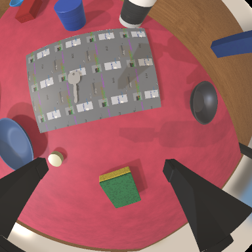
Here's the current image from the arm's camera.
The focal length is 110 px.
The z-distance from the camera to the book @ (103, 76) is 16.6 cm.
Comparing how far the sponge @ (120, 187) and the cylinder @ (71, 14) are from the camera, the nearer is the cylinder.
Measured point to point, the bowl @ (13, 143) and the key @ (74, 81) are 21.3 cm apart.
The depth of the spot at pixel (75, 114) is 17.2 cm.
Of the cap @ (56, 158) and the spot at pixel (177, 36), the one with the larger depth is the spot at pixel (177, 36).
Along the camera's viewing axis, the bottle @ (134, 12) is 11.5 cm out.
